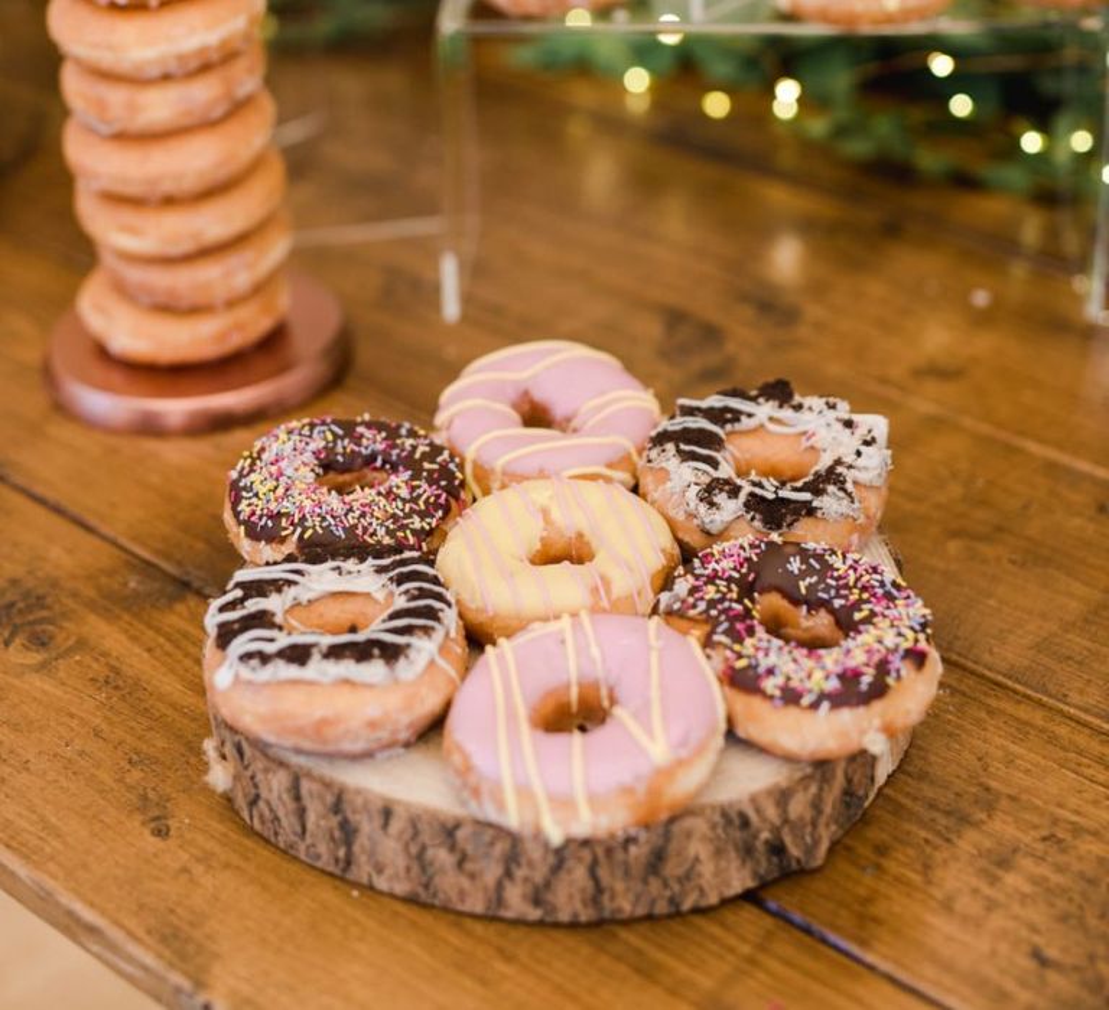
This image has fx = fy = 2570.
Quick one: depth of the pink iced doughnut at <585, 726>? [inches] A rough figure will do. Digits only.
34
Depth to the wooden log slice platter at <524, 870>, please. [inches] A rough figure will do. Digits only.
32
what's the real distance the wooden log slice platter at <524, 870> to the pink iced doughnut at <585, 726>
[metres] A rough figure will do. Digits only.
0.07
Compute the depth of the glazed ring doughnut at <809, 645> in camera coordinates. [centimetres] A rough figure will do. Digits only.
87
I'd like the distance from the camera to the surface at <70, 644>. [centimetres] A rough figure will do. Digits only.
97
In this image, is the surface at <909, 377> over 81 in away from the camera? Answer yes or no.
No.
